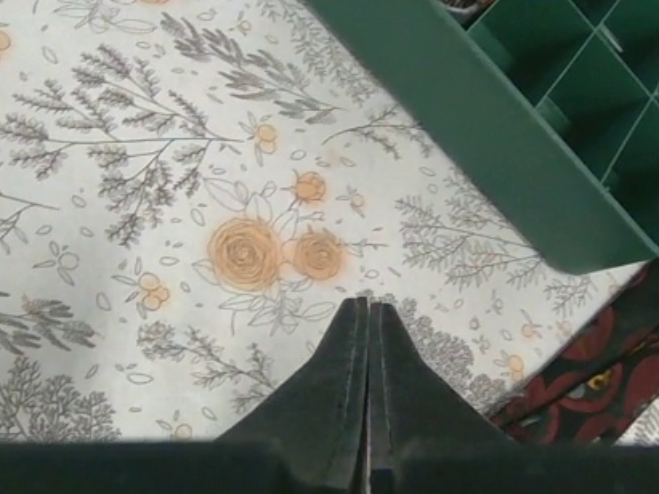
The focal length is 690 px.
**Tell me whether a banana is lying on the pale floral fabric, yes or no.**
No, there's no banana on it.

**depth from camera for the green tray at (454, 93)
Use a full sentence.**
Measured from the camera, the green tray at (454, 93) is 39.2 cm away.

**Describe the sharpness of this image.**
The image is slightly soft, but the printed pattern is still clear.

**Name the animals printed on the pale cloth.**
No animals; it has flowers and leafy sprigs.

